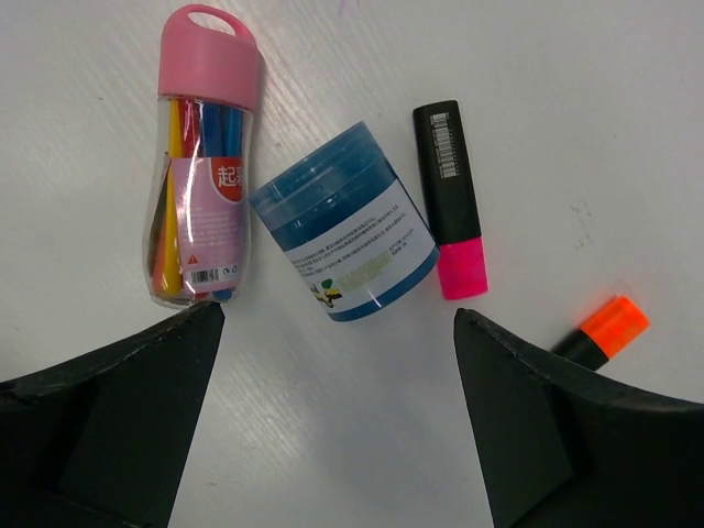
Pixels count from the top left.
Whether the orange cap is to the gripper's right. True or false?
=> True.
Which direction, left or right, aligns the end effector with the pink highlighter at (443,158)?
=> Right.
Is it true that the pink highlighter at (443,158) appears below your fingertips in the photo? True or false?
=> False.
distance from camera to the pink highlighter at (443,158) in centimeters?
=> 22.3 centimeters.
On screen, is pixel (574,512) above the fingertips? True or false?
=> False.
